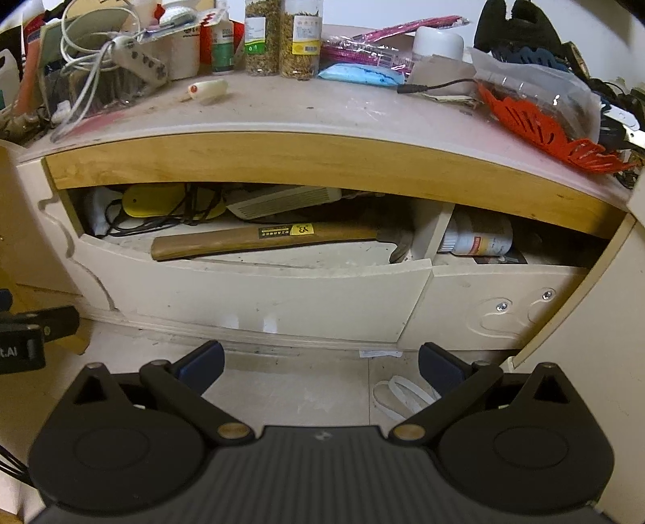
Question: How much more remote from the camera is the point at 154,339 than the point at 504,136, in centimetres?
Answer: 20.9 centimeters

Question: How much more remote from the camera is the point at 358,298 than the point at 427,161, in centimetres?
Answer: 12.9 centimeters

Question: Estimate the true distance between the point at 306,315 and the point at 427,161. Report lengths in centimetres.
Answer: 23.8 centimeters

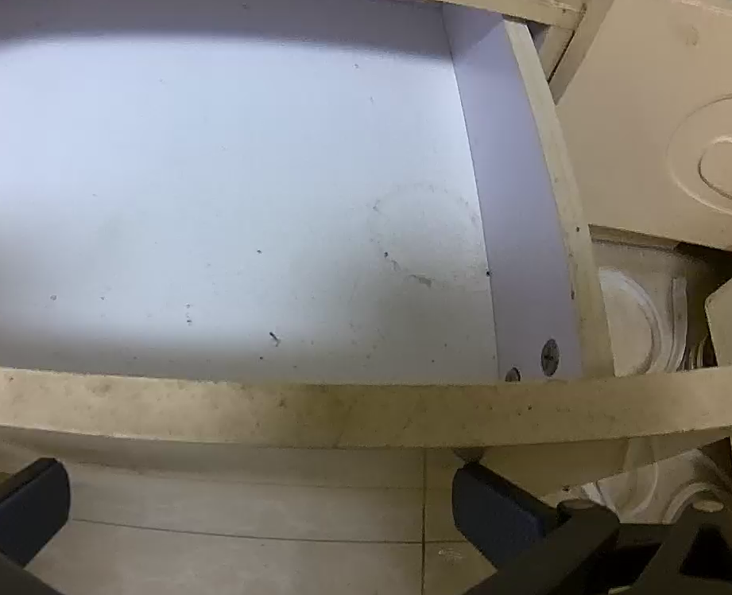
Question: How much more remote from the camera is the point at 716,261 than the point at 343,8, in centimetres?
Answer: 10.4 centimeters

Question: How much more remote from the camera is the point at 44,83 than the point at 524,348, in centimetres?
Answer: 4.3 centimeters

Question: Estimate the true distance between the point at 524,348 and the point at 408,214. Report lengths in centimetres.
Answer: 8.5 centimeters

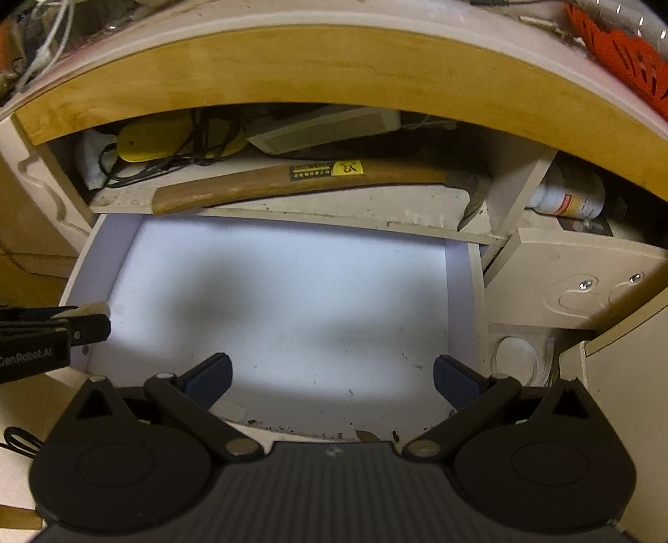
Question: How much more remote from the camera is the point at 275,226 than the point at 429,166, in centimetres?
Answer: 9.5 centimeters

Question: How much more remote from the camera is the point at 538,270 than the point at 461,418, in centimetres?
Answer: 17.7 centimeters

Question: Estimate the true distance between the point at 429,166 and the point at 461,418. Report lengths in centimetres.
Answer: 25.3 centimeters

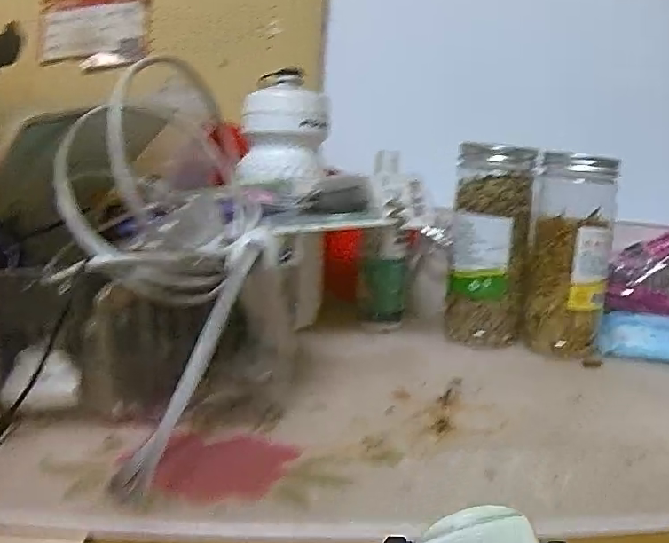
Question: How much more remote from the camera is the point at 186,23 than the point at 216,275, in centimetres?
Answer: 23.9 centimeters

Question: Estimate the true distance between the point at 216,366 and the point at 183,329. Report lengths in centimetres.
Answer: 2.8 centimeters

